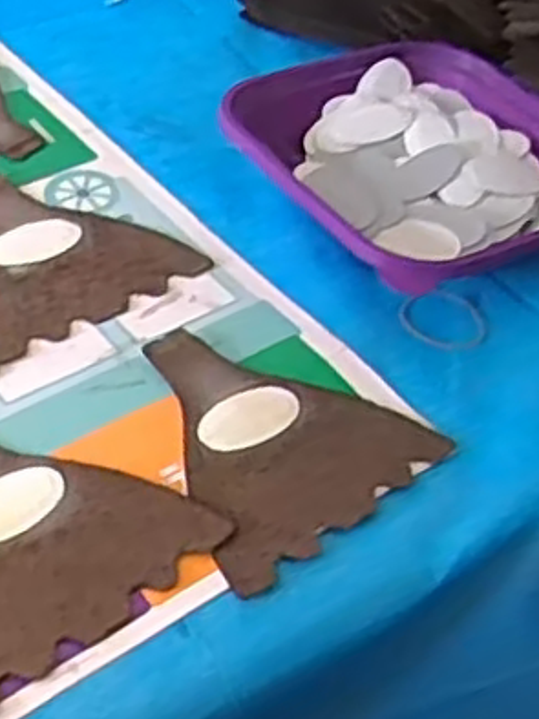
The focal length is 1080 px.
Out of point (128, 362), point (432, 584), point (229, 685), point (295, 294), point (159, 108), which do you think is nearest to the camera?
point (229, 685)

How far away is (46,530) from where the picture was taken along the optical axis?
421mm

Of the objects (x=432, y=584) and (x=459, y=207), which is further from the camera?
(x=459, y=207)

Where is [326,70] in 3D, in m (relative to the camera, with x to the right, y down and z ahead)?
(0.033, -0.168, 0.628)

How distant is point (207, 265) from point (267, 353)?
6.9cm

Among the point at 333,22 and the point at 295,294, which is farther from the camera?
the point at 333,22

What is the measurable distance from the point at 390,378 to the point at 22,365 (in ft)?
0.560

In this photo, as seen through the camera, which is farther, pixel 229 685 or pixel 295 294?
pixel 295 294

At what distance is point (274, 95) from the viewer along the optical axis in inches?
23.70

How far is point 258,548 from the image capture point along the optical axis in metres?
0.427

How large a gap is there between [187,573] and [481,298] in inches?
8.87

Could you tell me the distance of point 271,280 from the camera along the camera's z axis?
54.7 centimetres

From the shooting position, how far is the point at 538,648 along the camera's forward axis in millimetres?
451

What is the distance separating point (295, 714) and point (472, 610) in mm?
87

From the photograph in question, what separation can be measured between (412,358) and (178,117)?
22.4 cm

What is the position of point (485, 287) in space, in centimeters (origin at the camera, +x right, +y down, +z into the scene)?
(10.9, -3.7, 55.7)

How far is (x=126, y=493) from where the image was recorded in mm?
438

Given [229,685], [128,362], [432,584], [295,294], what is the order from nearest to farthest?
[229,685]
[432,584]
[128,362]
[295,294]

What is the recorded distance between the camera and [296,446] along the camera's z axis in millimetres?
463

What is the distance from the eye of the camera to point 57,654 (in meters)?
0.385

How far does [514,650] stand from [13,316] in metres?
0.266

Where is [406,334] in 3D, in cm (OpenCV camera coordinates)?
(6.6, -1.2, 53.0)

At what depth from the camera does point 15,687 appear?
1.231 ft
